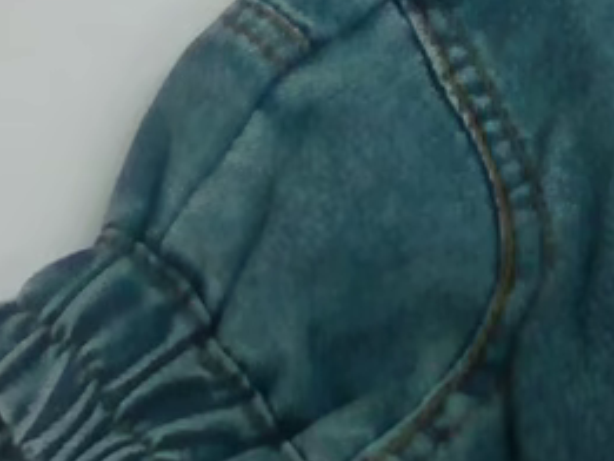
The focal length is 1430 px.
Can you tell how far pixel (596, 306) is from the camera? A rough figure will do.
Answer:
0.27 m
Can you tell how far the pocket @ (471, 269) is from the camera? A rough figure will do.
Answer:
0.27 m
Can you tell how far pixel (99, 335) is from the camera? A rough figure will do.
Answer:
0.26 m
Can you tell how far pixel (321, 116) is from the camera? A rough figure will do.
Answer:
0.28 m
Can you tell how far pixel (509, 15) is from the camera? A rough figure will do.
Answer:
0.29 m
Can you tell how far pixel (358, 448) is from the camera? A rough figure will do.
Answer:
0.25 m
